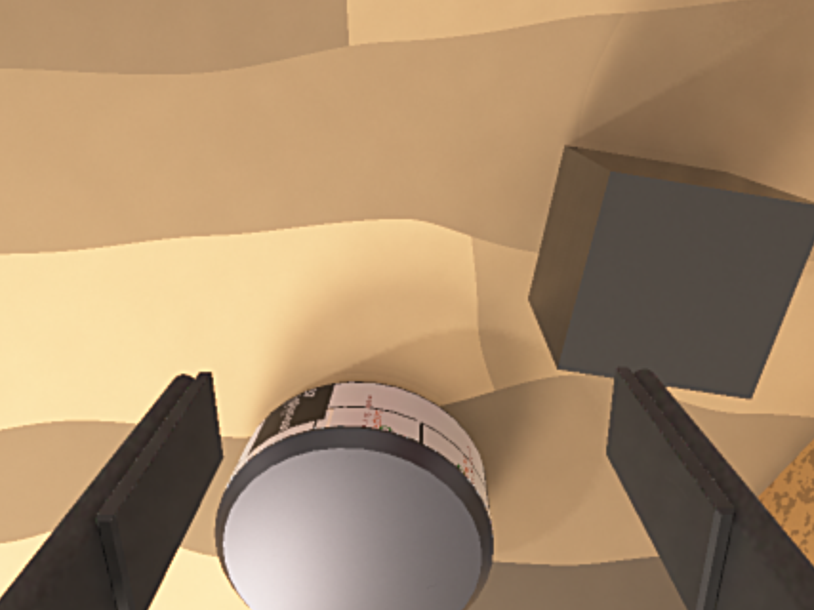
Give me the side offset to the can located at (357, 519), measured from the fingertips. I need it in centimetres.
Left: 1.6 centimetres
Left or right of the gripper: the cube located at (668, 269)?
Right
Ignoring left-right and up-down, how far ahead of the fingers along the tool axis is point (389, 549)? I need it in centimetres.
5.7 centimetres
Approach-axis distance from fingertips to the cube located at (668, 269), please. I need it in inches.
1.6 inches
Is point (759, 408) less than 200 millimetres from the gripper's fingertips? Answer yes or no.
Yes
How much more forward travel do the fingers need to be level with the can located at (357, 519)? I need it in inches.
2.2 inches
